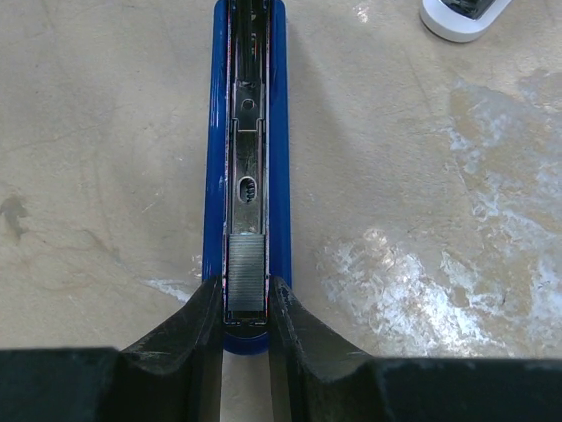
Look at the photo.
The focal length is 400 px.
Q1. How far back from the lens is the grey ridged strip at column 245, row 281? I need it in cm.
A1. About 13.3 centimetres

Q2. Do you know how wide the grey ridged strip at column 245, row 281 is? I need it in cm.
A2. About 1.2 centimetres

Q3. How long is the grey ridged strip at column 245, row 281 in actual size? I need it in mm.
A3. About 25 millimetres

